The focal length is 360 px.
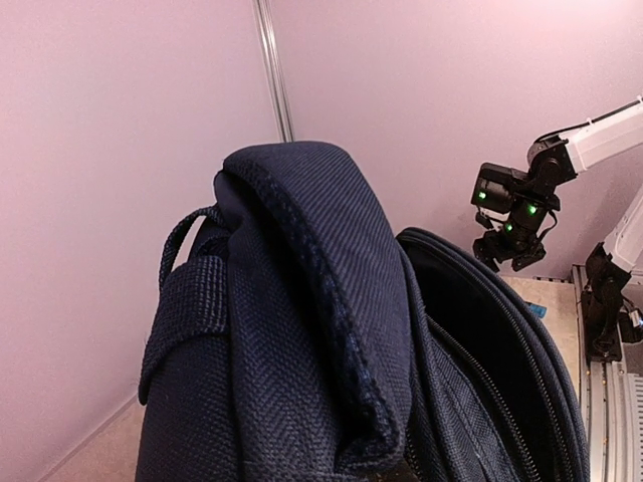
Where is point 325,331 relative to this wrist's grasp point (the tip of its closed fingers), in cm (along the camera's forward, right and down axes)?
(-3.1, -0.1, -3.4)

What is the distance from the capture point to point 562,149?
0.387 metres

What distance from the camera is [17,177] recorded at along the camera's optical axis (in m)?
0.388

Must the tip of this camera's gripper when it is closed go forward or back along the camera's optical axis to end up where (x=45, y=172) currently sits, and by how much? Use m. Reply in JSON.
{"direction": "forward", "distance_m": 0.334}

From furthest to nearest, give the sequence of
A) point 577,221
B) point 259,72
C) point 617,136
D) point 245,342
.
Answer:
point 259,72
point 577,221
point 617,136
point 245,342

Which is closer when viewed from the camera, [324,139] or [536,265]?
[536,265]

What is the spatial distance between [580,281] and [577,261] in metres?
0.072

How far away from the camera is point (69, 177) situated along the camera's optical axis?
46.6 cm

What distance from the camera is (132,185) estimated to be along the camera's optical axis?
573mm

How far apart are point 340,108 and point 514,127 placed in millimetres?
416

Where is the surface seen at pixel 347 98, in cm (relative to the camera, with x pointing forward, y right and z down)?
(81.4, 6.0, -34.6)

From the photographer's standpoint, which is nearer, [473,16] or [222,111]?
[473,16]

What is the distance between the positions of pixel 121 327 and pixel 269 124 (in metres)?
0.605

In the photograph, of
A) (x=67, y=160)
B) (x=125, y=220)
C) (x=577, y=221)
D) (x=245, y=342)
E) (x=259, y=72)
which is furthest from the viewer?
(x=259, y=72)

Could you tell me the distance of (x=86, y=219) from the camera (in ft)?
1.646

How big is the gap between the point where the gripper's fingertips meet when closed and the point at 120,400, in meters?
0.655

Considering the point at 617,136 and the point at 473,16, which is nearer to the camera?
the point at 617,136

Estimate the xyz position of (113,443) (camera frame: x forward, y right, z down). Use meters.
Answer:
(0.468, -0.360, 0.347)

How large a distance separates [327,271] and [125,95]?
2.109 ft

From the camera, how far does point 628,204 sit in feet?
1.898

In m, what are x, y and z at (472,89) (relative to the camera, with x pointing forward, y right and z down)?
(0.662, 0.319, -0.322)

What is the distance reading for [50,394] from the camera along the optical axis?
0.436 meters

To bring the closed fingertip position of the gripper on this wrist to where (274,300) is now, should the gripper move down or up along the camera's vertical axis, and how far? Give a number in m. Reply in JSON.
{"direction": "up", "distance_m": 0.039}

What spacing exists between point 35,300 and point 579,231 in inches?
42.16

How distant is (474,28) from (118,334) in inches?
36.30

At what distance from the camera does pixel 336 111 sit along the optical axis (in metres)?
0.844

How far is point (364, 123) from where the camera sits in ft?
2.699
